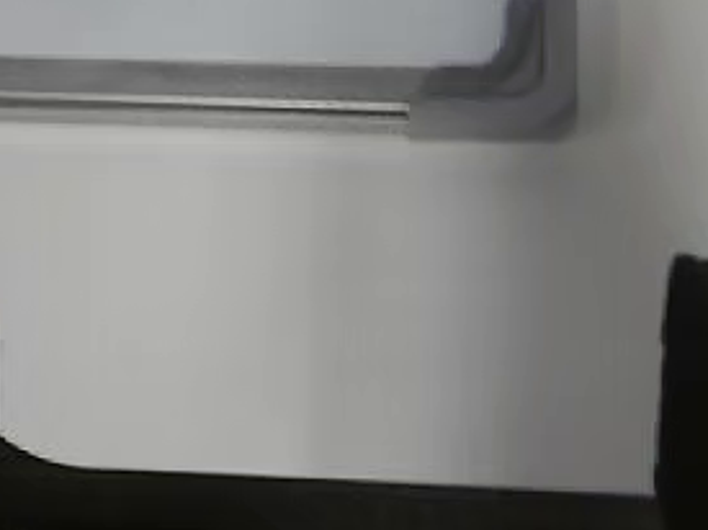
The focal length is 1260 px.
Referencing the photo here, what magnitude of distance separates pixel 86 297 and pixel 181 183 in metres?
0.040

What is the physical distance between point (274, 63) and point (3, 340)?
106 mm

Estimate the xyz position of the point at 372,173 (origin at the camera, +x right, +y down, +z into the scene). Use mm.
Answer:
(5, -25, 353)

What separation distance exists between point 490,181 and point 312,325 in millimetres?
63

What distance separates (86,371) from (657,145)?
16.8 cm

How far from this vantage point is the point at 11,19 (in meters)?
0.362

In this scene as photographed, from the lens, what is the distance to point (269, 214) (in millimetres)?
352

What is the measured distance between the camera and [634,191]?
13.72 inches

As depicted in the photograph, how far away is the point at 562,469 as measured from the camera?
13.28 inches

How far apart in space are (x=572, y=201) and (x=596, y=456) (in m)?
0.067

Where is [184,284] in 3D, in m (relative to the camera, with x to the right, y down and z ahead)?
(-0.047, 0.005, 0.350)

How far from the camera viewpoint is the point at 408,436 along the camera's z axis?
13.41 inches

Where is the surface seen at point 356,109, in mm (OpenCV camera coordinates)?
(1, -43, 346)

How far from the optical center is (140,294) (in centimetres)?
35.0

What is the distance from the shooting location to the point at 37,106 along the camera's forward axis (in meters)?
0.353

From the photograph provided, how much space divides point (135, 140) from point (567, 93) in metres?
0.122

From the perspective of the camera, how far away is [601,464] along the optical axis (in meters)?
0.337

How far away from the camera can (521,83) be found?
1.128ft
